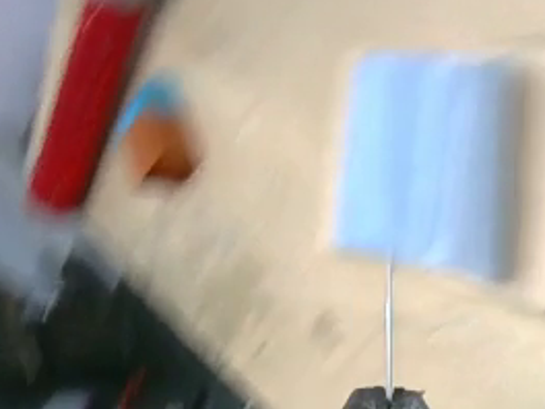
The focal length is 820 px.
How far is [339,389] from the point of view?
0.42 metres

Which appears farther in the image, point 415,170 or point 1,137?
point 1,137

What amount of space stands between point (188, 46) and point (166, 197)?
0.10 metres

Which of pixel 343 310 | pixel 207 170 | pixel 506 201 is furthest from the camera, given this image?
pixel 207 170

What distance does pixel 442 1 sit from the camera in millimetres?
384

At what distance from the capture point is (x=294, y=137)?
463 millimetres

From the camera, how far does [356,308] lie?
0.42 m

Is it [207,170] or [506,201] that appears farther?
[207,170]

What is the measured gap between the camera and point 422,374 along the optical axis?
381mm

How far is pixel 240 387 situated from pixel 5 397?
5.42 inches

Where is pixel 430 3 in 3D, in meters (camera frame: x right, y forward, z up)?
(0.075, 0.390, 0.094)

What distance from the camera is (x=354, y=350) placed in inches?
16.48

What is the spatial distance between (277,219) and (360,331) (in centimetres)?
9.0

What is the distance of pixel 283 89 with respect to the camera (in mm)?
472

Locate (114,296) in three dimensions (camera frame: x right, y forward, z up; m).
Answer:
(-0.112, 0.607, -0.068)

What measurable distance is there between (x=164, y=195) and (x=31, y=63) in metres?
0.27

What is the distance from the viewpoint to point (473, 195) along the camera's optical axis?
0.34 m

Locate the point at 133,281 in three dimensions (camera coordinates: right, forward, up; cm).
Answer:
(-9.8, 59.9, -5.6)

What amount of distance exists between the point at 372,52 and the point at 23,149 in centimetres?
45.7

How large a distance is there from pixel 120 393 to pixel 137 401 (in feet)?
0.04

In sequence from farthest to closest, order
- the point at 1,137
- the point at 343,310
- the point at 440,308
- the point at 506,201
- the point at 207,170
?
the point at 1,137 → the point at 207,170 → the point at 343,310 → the point at 440,308 → the point at 506,201

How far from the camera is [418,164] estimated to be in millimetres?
373
